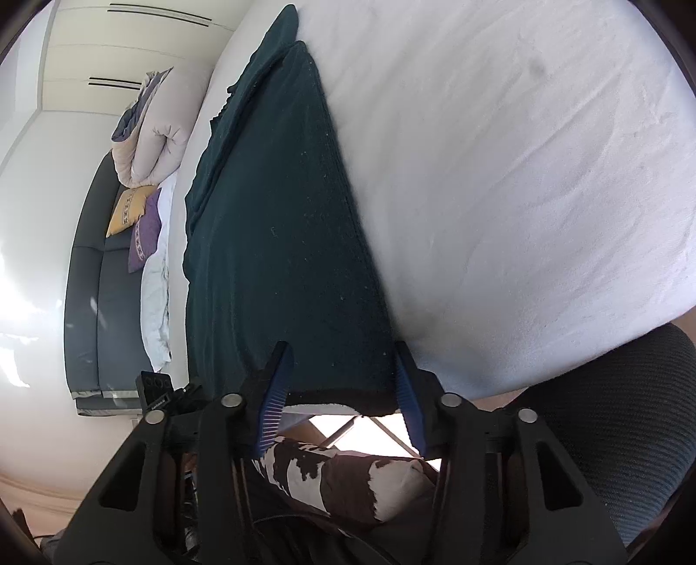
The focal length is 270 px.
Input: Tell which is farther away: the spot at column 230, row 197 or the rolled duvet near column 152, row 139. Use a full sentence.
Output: From the camera's viewpoint, the farther of the spot at column 230, row 197 and the rolled duvet near column 152, row 139 is the rolled duvet near column 152, row 139.
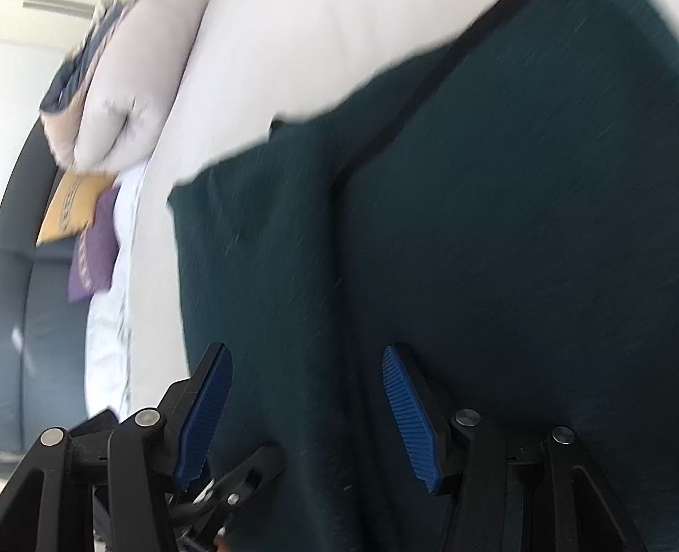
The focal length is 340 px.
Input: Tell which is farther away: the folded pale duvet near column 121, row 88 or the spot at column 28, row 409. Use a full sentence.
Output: From the camera's viewpoint, the farther of the folded pale duvet near column 121, row 88 and the spot at column 28, row 409 is the spot at column 28, row 409.
